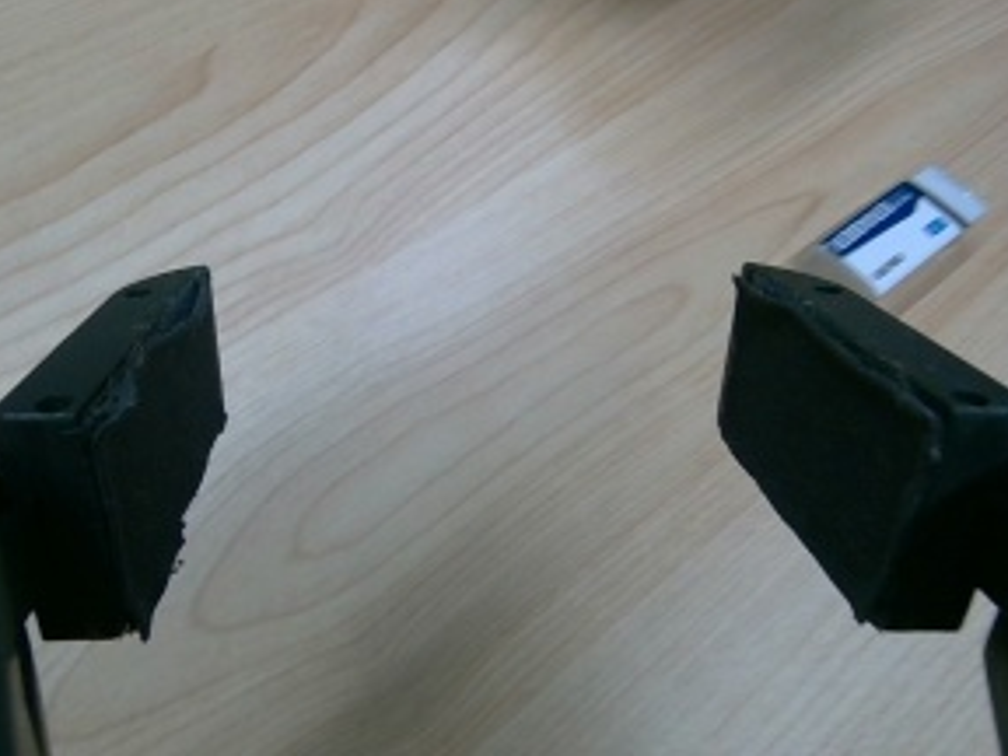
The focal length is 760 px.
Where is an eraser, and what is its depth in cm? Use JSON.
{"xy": [894, 232], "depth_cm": 17.2}
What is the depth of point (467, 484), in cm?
15.3
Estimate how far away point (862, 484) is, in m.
0.079
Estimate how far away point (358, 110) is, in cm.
20.0
